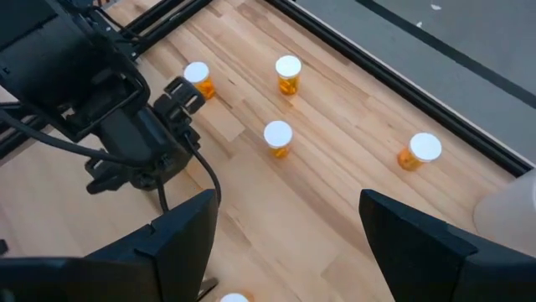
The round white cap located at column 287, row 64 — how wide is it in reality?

4 cm

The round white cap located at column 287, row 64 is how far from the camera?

48 cm

